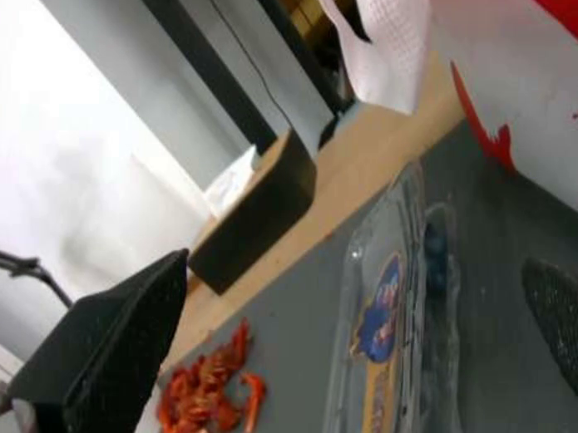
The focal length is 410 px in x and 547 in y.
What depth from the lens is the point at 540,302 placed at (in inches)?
4.19

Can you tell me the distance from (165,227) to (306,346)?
1.853 ft

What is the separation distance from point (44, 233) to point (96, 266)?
0.122 m

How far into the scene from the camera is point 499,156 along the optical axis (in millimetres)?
291

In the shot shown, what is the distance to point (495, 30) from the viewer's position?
173 millimetres

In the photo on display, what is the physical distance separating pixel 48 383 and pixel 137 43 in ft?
3.019

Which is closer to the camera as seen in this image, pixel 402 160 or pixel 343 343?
pixel 343 343

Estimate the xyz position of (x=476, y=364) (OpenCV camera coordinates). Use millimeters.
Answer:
(122, 72, 249)

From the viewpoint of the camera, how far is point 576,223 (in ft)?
0.812

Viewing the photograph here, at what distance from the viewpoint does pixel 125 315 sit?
9.2cm

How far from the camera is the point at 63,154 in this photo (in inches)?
34.00

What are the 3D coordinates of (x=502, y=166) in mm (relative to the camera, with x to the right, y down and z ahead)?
(183, -32, 333)

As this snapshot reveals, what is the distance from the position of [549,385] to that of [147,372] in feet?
0.694

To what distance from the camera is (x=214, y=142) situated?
96.5 cm

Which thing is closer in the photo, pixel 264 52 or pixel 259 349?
pixel 259 349

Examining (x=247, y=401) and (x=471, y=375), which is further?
(x=247, y=401)

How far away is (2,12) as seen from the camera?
0.761m
